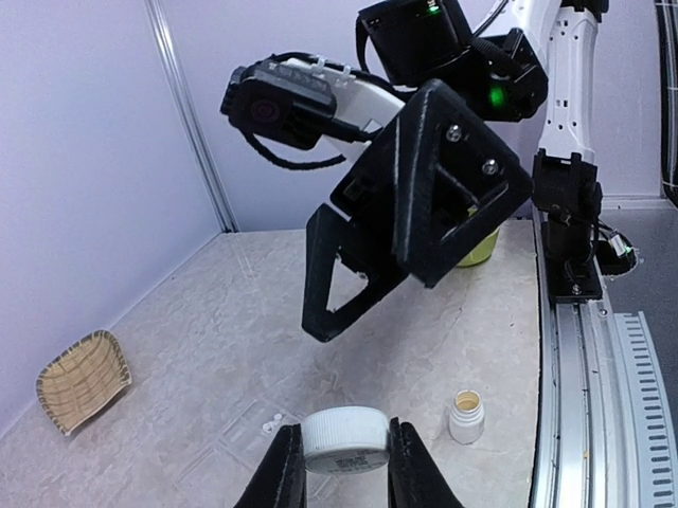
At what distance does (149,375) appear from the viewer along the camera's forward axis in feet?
1.54

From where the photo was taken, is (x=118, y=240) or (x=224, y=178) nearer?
(x=118, y=240)

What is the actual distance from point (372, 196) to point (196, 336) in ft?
1.43

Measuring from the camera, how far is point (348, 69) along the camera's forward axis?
0.18m

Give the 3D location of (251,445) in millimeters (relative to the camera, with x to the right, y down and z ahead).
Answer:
(-89, 191, 336)

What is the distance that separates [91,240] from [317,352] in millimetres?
512

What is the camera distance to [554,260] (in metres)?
0.45

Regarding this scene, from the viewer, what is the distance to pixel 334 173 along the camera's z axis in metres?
0.79

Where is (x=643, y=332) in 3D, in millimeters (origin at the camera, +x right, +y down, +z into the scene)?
(325, 84, 303)

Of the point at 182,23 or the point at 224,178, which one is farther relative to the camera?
the point at 224,178

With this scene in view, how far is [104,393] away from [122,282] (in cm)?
32.0

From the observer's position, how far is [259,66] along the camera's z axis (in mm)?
160

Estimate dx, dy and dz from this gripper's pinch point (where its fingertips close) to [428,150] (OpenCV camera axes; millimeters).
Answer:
(30, -87, 32)

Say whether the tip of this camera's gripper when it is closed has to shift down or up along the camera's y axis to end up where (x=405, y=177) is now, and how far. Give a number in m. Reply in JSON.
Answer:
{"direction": "up", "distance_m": 0.077}

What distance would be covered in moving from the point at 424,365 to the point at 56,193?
0.68m

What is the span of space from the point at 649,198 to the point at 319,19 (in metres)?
0.70

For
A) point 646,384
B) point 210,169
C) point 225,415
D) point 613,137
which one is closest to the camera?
point 646,384

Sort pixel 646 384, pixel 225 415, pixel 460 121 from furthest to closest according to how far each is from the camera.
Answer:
pixel 225 415 → pixel 646 384 → pixel 460 121

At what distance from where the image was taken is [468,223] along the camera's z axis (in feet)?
0.44

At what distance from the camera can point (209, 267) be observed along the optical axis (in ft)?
2.42

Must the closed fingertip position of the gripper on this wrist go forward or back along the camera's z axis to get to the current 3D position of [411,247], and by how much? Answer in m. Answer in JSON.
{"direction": "forward", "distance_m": 0.023}

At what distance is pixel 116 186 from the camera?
2.189ft

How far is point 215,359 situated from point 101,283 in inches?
14.04

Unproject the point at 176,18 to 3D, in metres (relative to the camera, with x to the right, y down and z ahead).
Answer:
(-0.391, -0.564, 0.711)

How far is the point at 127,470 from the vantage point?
1.059ft

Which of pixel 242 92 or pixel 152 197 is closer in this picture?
pixel 242 92

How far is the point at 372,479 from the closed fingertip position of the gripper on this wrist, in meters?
0.23
